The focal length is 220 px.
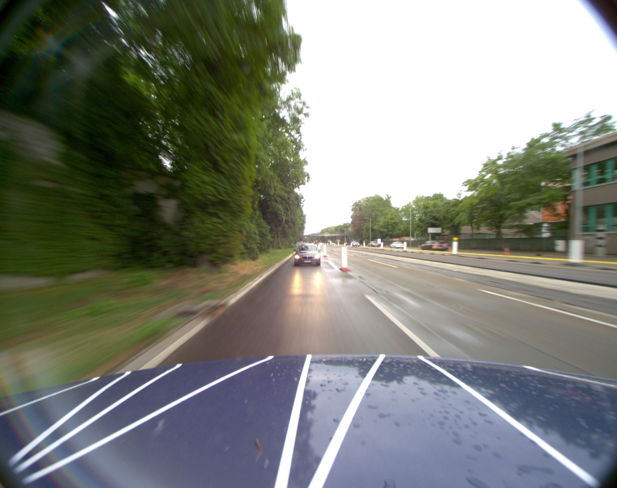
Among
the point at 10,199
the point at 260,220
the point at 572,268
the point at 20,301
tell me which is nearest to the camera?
the point at 20,301

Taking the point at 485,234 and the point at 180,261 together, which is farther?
the point at 485,234

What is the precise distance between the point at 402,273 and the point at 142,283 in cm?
883

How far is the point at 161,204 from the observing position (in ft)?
32.3

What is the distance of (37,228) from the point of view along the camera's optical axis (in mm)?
5449

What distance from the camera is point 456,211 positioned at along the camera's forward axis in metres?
35.5

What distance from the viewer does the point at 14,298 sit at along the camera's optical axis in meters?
4.53

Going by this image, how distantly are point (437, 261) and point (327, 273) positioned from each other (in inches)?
306

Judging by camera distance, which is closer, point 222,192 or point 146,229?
point 222,192

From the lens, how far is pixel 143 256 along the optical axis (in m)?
8.85

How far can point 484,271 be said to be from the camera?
9.10 m

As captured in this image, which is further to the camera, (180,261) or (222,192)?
(180,261)

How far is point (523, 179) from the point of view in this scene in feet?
80.7

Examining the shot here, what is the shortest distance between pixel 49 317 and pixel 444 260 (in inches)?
629

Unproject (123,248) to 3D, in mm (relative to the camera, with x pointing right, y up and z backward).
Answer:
(-6881, -77, -7993)

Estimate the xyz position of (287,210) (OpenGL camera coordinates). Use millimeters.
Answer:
(-3146, 5100, -30876)

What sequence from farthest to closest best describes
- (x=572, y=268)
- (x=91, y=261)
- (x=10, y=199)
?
1. (x=572, y=268)
2. (x=91, y=261)
3. (x=10, y=199)

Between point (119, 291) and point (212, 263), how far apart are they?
10.3 feet

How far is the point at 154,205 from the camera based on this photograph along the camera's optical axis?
9.35 metres

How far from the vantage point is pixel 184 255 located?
31.6 feet

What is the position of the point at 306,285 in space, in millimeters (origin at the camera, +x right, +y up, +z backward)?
(-111, -1496, -8420)

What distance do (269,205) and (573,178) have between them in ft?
119

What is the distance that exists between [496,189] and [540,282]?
26.2 metres
